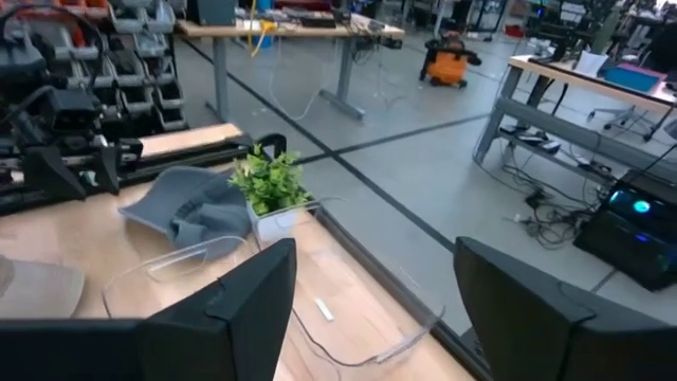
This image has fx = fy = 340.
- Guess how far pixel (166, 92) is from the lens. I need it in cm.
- 216.7 cm.
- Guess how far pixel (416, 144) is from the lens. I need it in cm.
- 297.1 cm.
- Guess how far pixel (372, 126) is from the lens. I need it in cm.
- 315.6 cm.
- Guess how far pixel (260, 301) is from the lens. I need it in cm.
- 7.2 cm.
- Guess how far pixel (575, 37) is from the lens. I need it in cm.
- 229.9 cm.
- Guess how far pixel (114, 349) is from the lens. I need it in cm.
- 3.5 cm.
